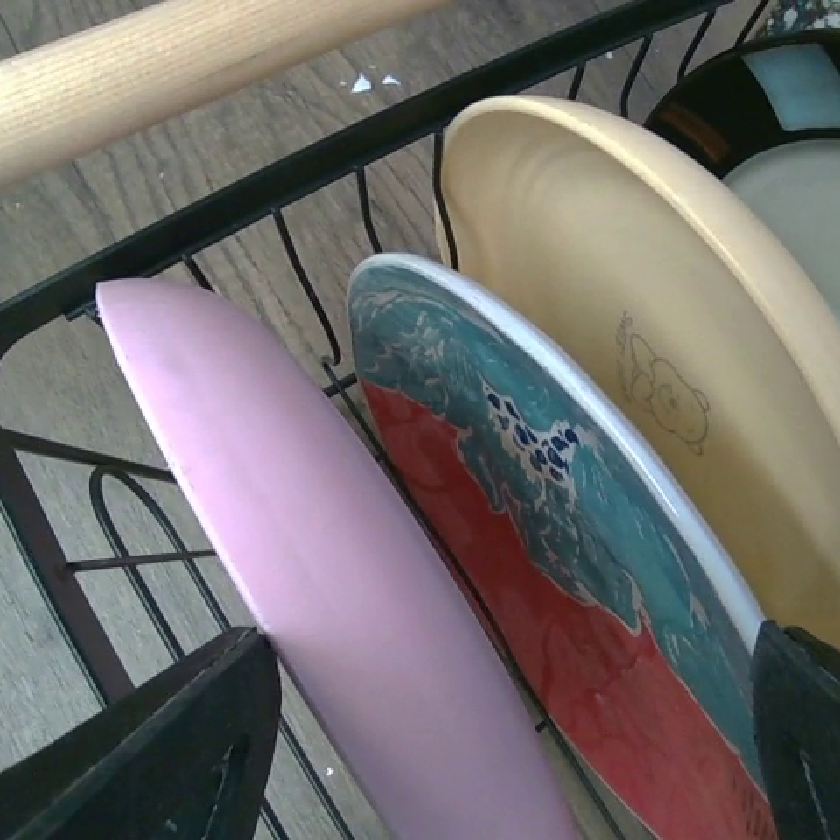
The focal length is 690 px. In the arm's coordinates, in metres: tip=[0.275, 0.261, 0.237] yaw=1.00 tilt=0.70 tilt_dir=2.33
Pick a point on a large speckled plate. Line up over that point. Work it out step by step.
Large speckled plate: at (580, 476)
Where the gripper would land: (416, 611)
Gap right in the picture ~ 0.031 m
Gap up in the picture ~ 0.039 m
Picture right, in the arm's axes = (cos(yaw), sin(yaw)) = (cos(1.00), sin(1.00)) = (0.540, 0.841)
Picture up, in the arm's axes = (-sin(yaw), cos(yaw)) = (-0.841, 0.540)
Move = gap right * picture right + gap up * picture up = 0.031 * (0.540, 0.841) + 0.039 * (-0.841, 0.540) = (-0.016, 0.047) m
Goal = tip + move = (0.275, 0.261) + (-0.016, 0.047) = (0.259, 0.308) m
Length of the move = sqrt((-0.016)**2 + 0.047**2) = 0.050 m
Lined up to begin with (within 0.02 m)? 0.050 >= 0.02, so no
